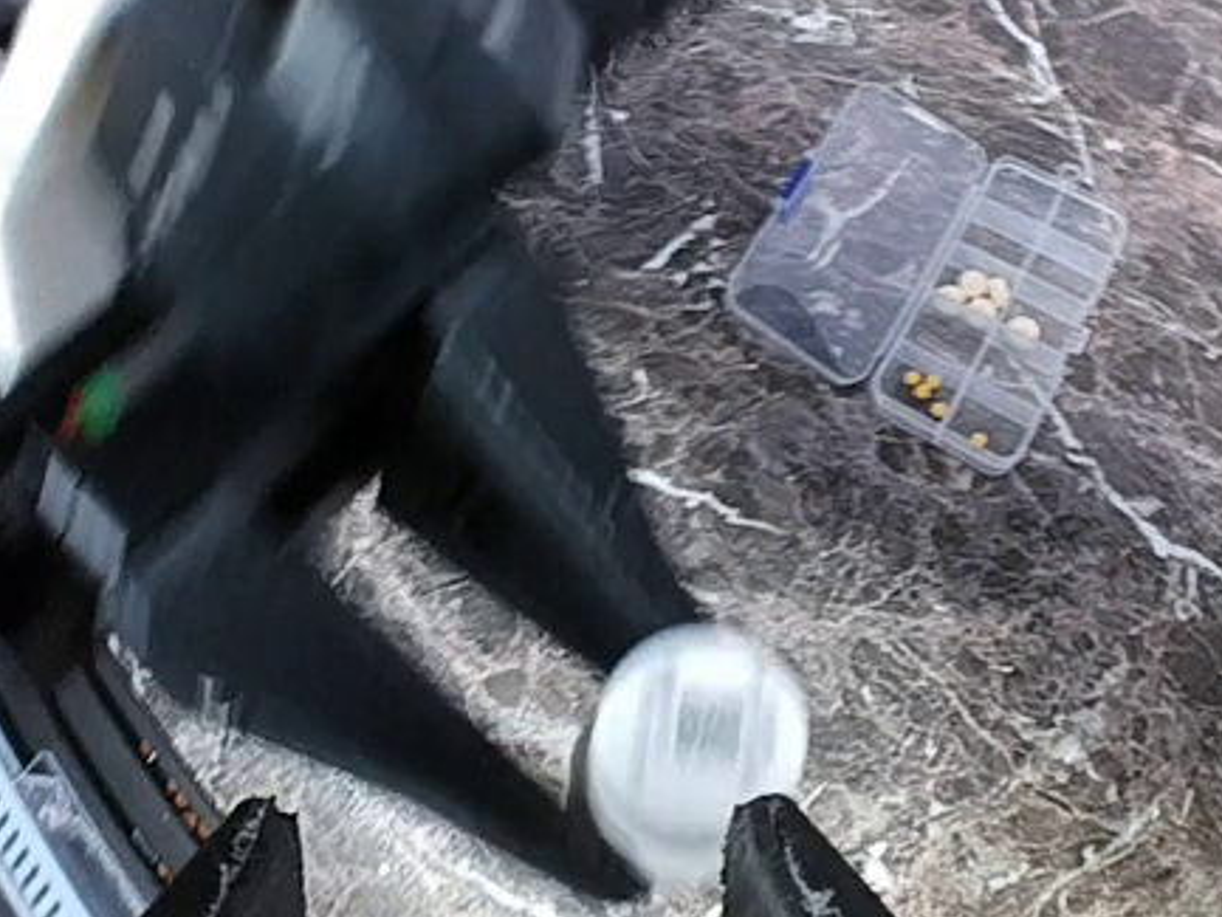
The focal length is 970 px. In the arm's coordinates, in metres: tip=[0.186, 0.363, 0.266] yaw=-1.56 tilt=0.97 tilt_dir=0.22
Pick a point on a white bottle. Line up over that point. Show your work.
White bottle: pixel (701, 726)
Where the gripper would land: (560, 843)
Offset right in the picture ≈ 0.019 m
Offset up in the picture ≈ 0.013 m
Picture right, in the arm's axes = (cos(yaw), sin(yaw)) = (cos(-1.56), sin(-1.56)) = (0.011, -1.000)
Picture up, in the arm's axes = (-sin(yaw), cos(yaw)) = (1.000, 0.011)
Move = offset right × picture right + offset up × picture up = 0.019 × (0.011, -1.000) + 0.013 × (1.000, 0.011) = (0.013, -0.019) m
Goal = tip + move = (0.186, 0.363) + (0.013, -0.019) = (0.199, 0.344) m
Distance to move = √(0.013² + (-0.019)²) = 0.023 m
Lined up before moving (within 0.02 m)? 0.023 ≥ 0.02, so no
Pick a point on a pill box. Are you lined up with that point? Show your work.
Pill box: pixel (896, 210)
Where the gripper would land: (560, 843)
Offset right in the picture ≈ 0.098 m
Offset up in the picture ≈ 0.242 m
Picture right, in the arm's axes = (cos(yaw), sin(yaw)) = (cos(-1.56), sin(-1.56)) = (0.011, -1.000)
Picture up, in the arm's axes = (-sin(yaw), cos(yaw)) = (1.000, 0.011)
Move = offset right × picture right + offset up × picture up = 0.098 × (0.011, -1.000) + 0.242 × (1.000, 0.011) = (0.243, -0.095) m
Goal = tip + move = (0.186, 0.363) + (0.243, -0.095) = (0.429, 0.268) m
Distance to move = √(0.243² + (-0.095)²) = 0.261 m
Lined up (within 0.02 m)? 0.261 ≥ 0.02, so no
